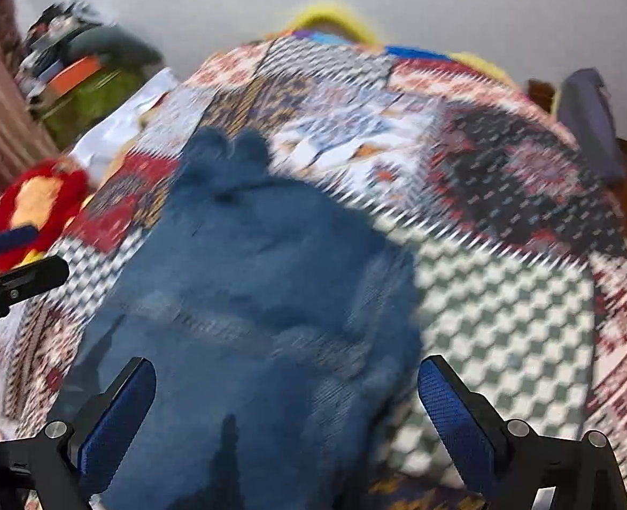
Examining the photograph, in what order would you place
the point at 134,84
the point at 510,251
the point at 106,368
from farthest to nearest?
the point at 134,84 > the point at 510,251 > the point at 106,368

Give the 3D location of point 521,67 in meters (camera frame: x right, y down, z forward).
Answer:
(0.889, -0.779, 1.003)

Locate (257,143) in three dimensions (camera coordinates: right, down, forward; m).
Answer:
(-0.056, -0.115, 0.321)

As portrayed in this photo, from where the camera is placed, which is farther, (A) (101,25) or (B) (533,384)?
(A) (101,25)

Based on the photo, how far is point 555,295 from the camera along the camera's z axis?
0.215 meters

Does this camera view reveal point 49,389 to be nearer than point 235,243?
No

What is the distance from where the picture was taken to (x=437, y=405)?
0.306 ft

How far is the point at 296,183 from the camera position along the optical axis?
0.703 feet

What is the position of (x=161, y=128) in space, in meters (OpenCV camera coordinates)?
(-0.273, -0.234, 0.524)

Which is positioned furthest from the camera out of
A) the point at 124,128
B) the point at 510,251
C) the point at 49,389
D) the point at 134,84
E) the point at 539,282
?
the point at 134,84

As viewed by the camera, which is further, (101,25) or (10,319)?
(101,25)

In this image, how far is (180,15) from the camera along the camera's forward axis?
115.3 centimetres

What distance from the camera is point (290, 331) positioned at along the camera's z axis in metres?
0.166

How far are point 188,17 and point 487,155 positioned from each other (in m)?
1.514

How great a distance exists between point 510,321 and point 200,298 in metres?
0.225

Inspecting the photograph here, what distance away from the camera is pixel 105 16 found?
1.130 metres

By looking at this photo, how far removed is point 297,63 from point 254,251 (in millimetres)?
454

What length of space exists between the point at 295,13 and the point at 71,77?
40.31 inches

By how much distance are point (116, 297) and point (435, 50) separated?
1.402 meters

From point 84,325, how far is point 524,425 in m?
0.441

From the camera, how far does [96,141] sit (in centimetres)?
71.1

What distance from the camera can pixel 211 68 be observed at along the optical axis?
585 mm

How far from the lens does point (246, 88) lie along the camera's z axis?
20.22 inches
